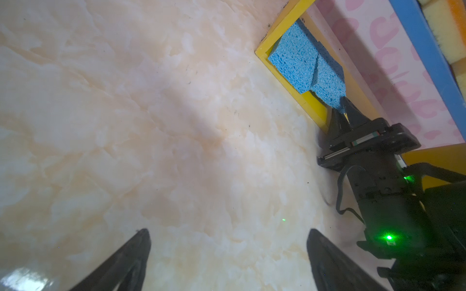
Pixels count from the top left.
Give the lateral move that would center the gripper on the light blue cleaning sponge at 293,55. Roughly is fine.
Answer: Approximately 10 centimeters to the right.
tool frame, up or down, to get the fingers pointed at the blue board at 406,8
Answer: Move the gripper up.
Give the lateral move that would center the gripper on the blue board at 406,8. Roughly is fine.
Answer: Approximately 16 centimeters to the right.
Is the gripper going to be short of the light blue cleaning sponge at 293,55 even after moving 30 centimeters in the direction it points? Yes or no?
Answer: No.
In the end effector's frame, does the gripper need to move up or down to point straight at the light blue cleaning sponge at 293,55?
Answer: Shift up.
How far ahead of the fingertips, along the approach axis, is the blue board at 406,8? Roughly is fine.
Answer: 12 centimeters ahead.
